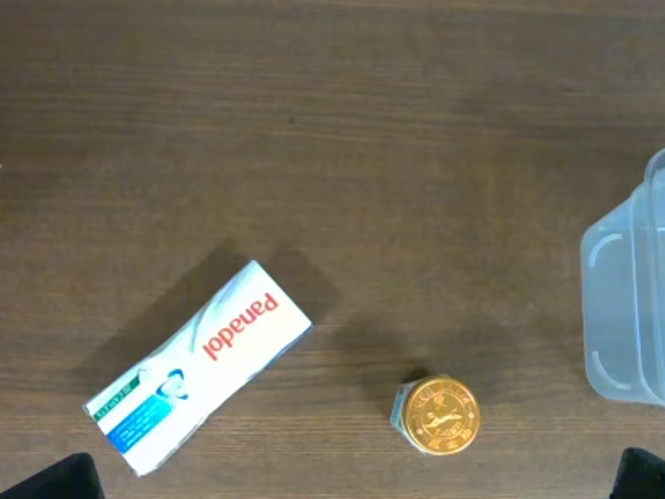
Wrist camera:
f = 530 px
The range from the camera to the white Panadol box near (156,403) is 0.278 metres.
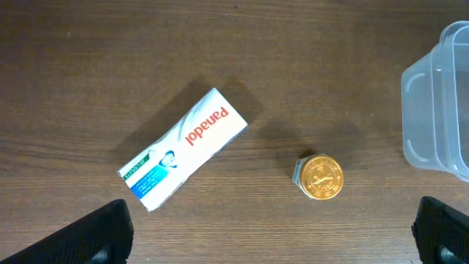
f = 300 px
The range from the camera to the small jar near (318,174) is 0.262 metres.
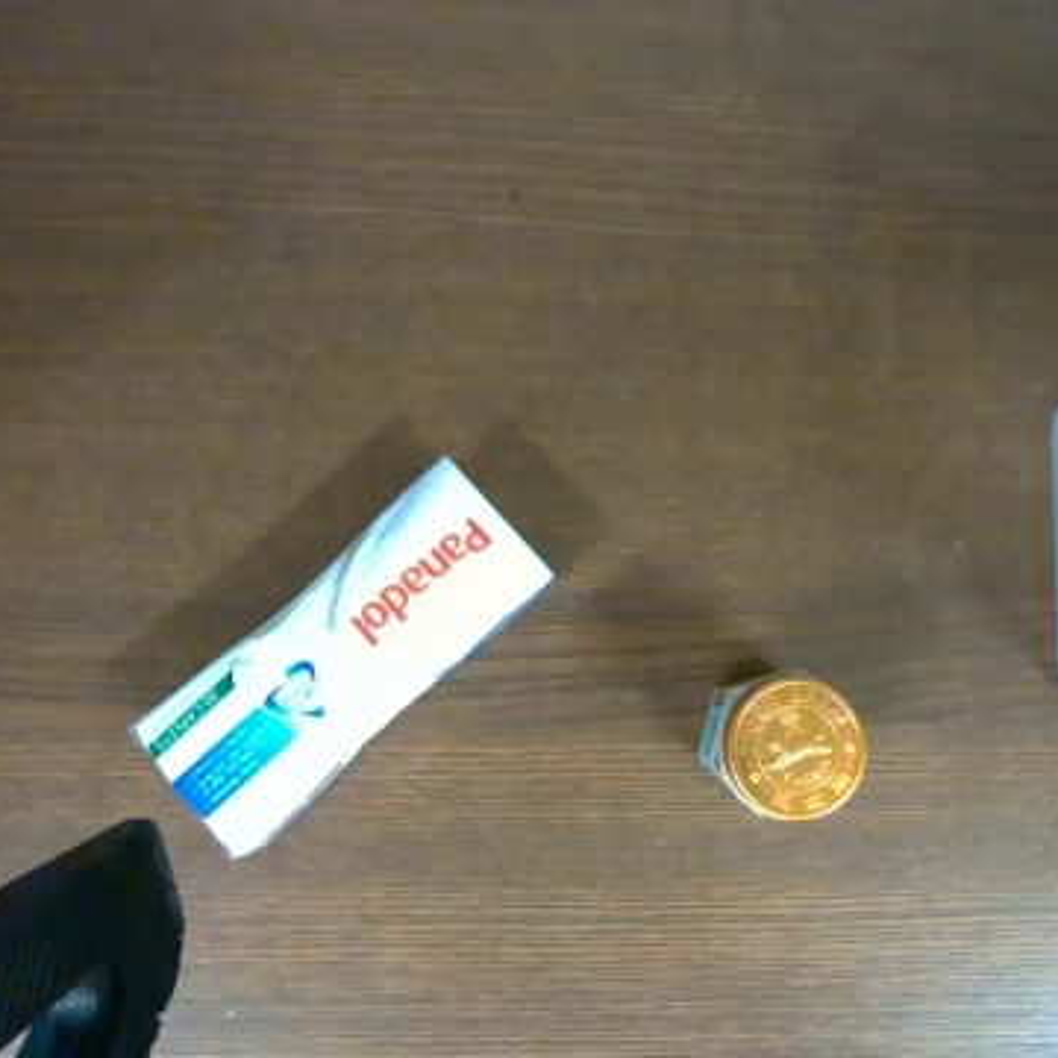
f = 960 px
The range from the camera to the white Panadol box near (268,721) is 0.271 metres.
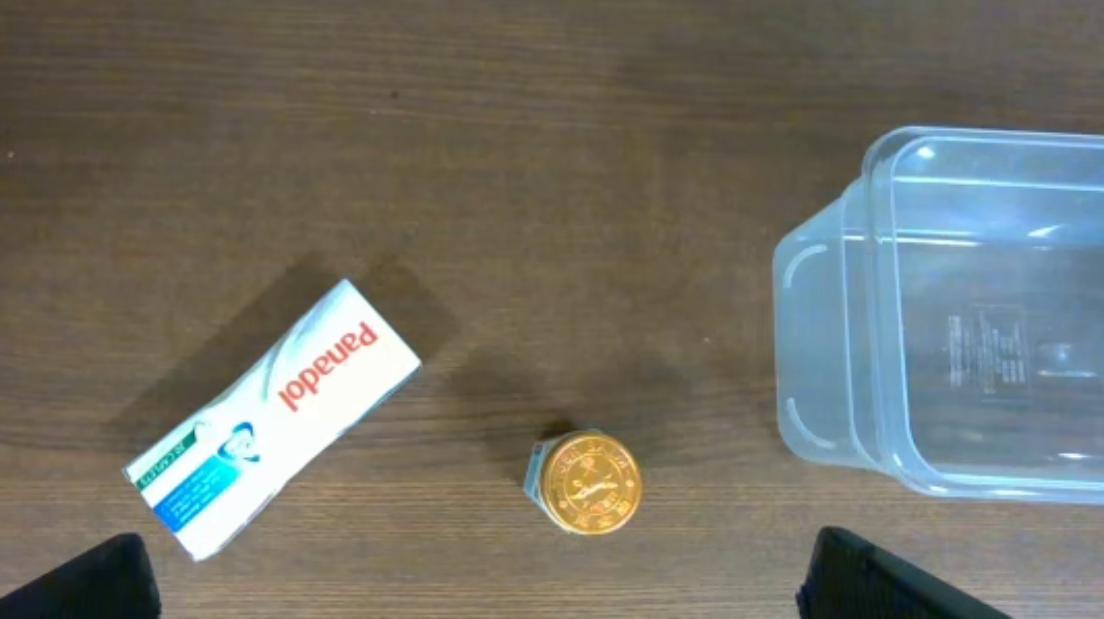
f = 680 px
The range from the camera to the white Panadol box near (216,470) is 0.271 metres.
